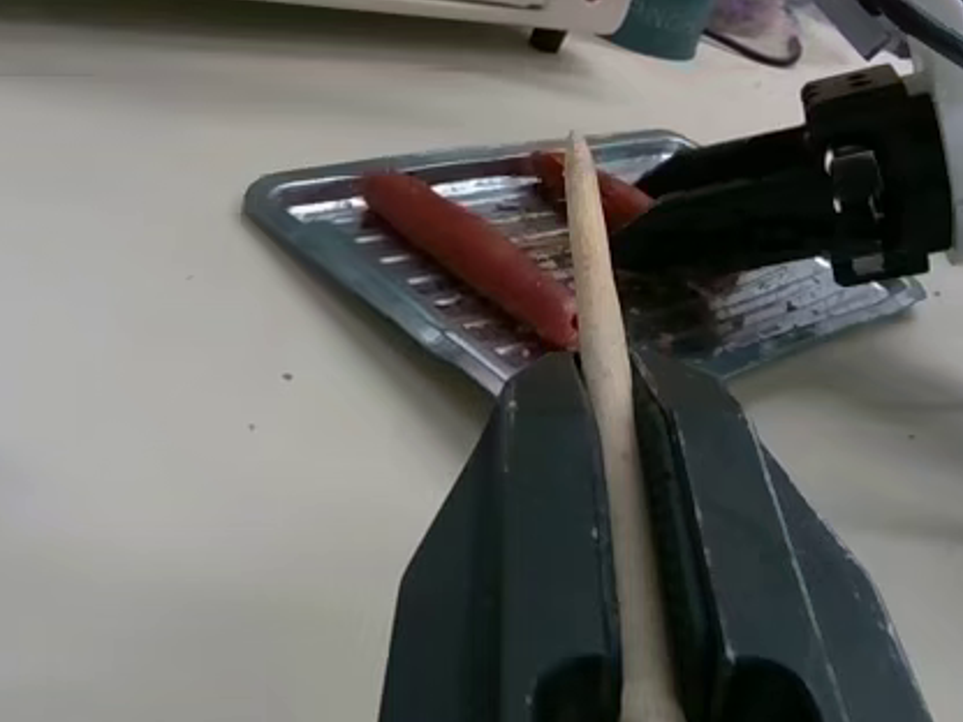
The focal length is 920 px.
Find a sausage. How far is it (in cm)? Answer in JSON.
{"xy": [431, 220], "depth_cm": 26.3}
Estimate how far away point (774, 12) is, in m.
0.645
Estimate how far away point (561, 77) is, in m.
0.464
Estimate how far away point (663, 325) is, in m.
0.278
